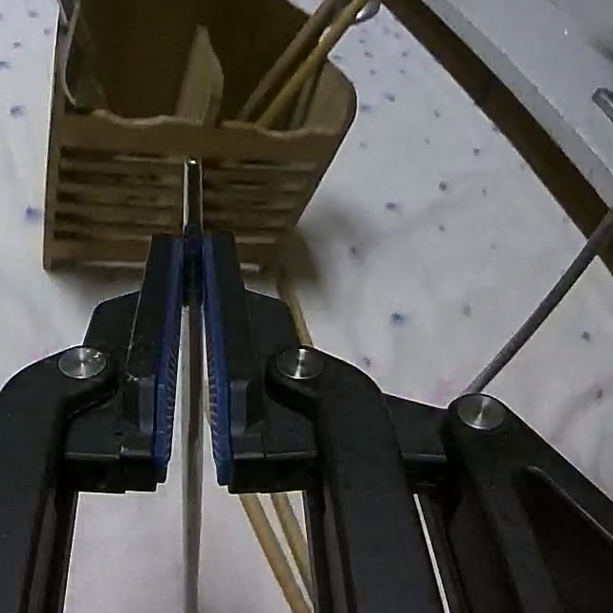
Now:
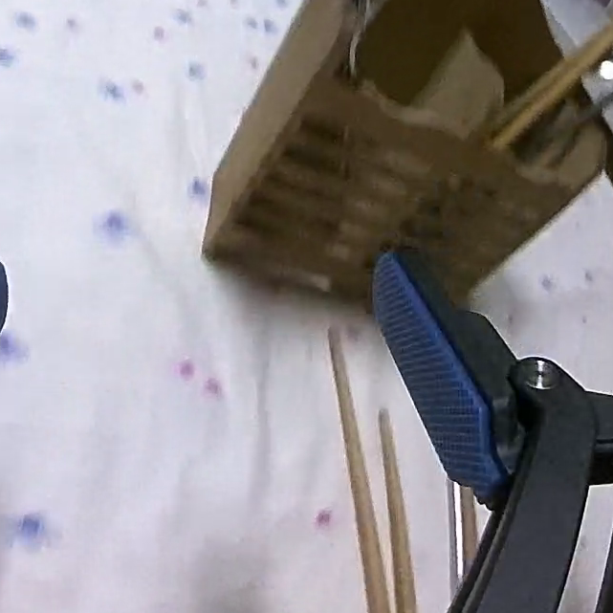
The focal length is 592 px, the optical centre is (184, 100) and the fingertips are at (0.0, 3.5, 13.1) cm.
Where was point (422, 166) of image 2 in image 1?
[180, 157]
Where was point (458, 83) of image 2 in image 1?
[197, 78]
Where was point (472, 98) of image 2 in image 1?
[203, 90]
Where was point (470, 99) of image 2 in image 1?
[203, 91]
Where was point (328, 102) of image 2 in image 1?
[73, 132]
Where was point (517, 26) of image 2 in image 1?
[254, 7]
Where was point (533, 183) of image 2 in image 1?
[288, 140]
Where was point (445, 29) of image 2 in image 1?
[182, 33]
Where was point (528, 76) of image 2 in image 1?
[279, 47]
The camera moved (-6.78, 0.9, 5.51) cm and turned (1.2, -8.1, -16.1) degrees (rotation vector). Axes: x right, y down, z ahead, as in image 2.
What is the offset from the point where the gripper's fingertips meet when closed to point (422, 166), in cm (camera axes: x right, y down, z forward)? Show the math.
In image 1: (180, 157)
Lens distortion: too large to triangulate
Depth: about 22.3 cm
Right of the camera: about 9.5 cm
Down from the camera: about 2.7 cm
Offset = (right, down, depth) - fingertips = (9.5, 2.7, 22.3) - (0.0, 3.5, 13.1) = (9.5, -0.8, 9.2) cm
Between the fingers? no
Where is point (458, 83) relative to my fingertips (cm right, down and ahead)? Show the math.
In image 1: (197, 78)
Lens distortion: too large to triangulate
Depth: about 23.5 cm
Right of the camera: about 11.8 cm
Down from the camera: about -0.7 cm
Offset = (right, down, depth) - fingertips = (11.8, -0.7, 23.5) - (0.0, 3.5, 13.1) = (11.8, -4.2, 10.4) cm
Between the fingers? no
